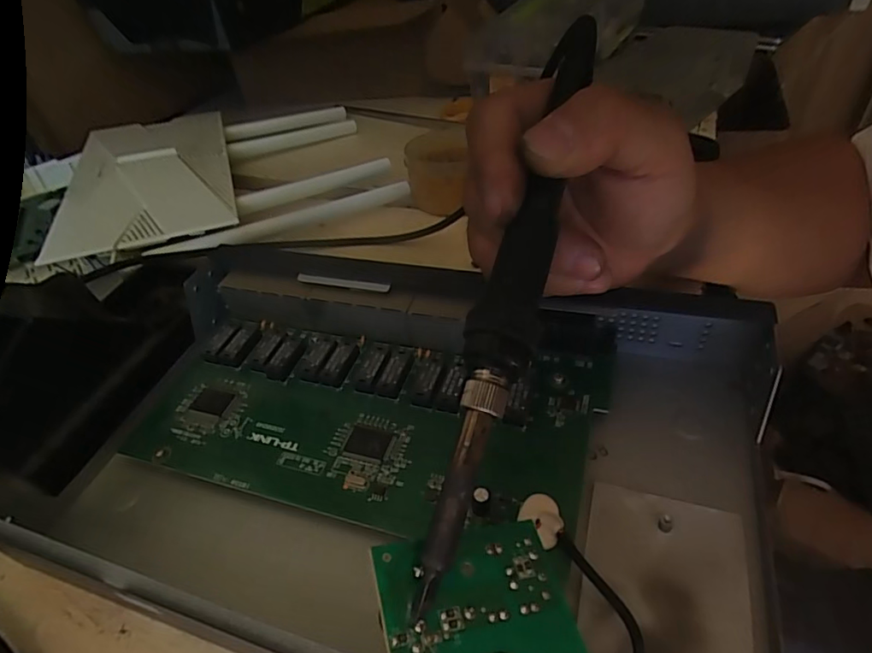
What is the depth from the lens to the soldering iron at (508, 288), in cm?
16.1
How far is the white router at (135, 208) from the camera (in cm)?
42.9
